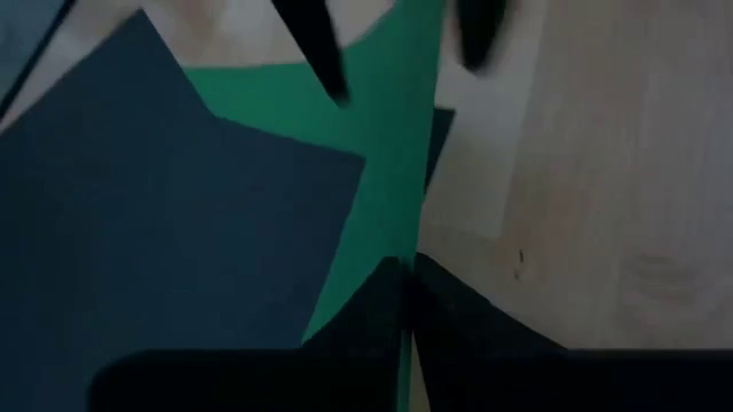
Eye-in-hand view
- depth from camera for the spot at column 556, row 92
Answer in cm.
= 16.1
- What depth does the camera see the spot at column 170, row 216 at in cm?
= 21.1
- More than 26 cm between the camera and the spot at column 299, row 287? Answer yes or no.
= No.
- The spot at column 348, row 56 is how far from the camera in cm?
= 20.7
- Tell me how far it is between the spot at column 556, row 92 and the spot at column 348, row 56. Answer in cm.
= 10.9
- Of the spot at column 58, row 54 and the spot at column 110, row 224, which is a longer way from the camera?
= spot at column 58, row 54
